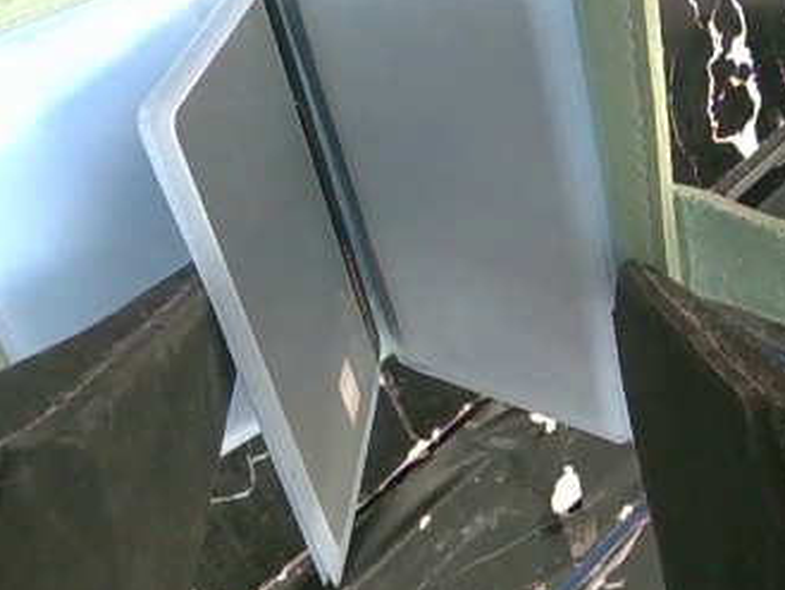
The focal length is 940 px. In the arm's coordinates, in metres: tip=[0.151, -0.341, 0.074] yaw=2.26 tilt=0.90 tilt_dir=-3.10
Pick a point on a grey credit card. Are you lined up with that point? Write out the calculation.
Grey credit card: pixel (266, 211)
Going straight down, the gripper lands at: (326, 241)
Gap right in the picture: about -0.018 m
Gap up in the picture: about 0.011 m
Picture right, in the arm's axes = (cos(yaw), sin(yaw)) = (cos(2.26), sin(2.26)) = (-0.636, 0.772)
Picture up, in the arm's axes = (-sin(yaw), cos(yaw)) = (-0.772, -0.636)
Move = gap right * picture right + gap up * picture up = -0.018 * (-0.636, 0.772) + 0.011 * (-0.772, -0.636) = (0.003, -0.021) m
Goal = tip + move = (0.151, -0.341) + (0.003, -0.021) = (0.154, -0.362) m
Distance to move = sqrt(0.003^2 + (-0.021)^2) = 0.021 m
Lined up (within 0.02 m)? 0.021 >= 0.02, so no
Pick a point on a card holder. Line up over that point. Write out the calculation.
Card holder: pixel (27, 139)
Going straight down, the gripper lands at: (326, 241)
Gap right in the picture: about -0.047 m
Gap up in the picture: about 0.020 m
Picture right, in the arm's axes = (cos(yaw), sin(yaw)) = (cos(2.26), sin(2.26)) = (-0.636, 0.772)
Picture up, in the arm's axes = (-sin(yaw), cos(yaw)) = (-0.772, -0.636)
Move = gap right * picture right + gap up * picture up = -0.047 * (-0.636, 0.772) + 0.020 * (-0.772, -0.636) = (0.014, -0.049) m
Goal = tip + move = (0.151, -0.341) + (0.014, -0.049) = (0.165, -0.390) m
Distance to move = sqrt(0.014^2 + (-0.049)^2) = 0.051 m
Already lined up (within 0.02 m)? 0.051 >= 0.02, so no
